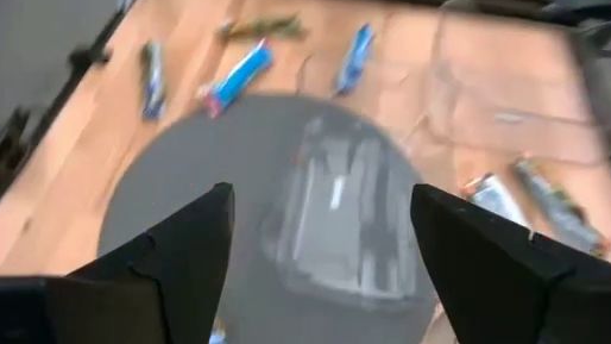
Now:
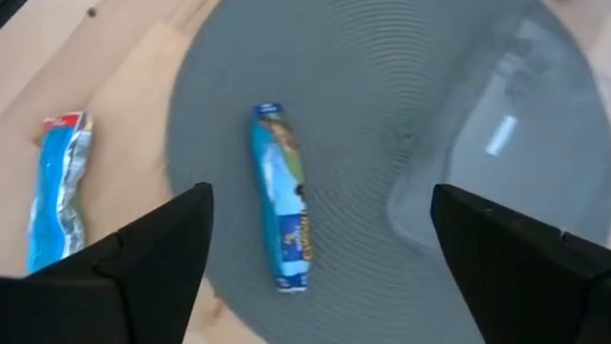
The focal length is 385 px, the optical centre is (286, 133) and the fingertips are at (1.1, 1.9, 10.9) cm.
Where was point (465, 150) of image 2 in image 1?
[312, 214]
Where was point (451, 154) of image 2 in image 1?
[301, 221]
